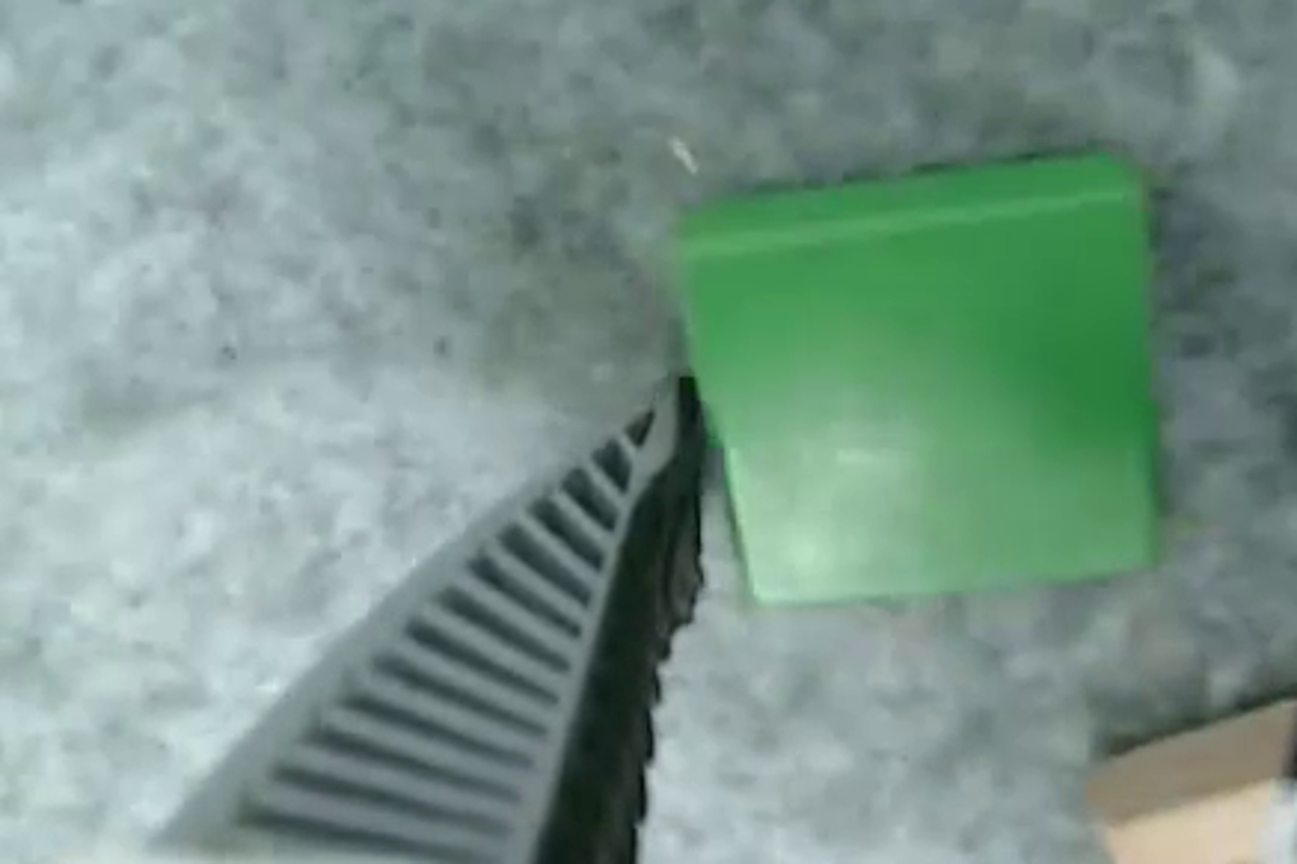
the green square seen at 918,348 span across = 3.5 centimeters
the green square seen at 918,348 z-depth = 10.6 centimeters
